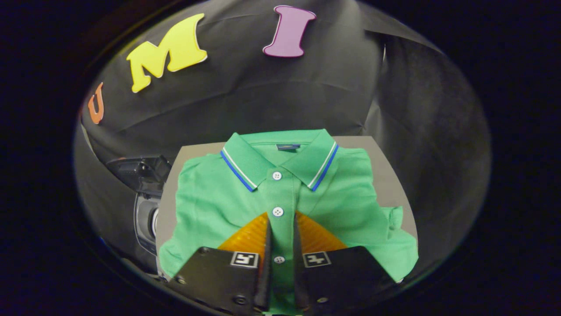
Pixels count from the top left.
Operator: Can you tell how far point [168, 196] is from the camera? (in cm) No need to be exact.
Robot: 19 centimeters.
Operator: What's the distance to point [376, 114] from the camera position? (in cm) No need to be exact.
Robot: 45 centimeters.
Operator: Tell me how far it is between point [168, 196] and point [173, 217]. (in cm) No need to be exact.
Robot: 5 centimeters.
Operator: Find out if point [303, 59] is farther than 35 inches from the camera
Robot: No.
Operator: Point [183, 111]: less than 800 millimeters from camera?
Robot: Yes.
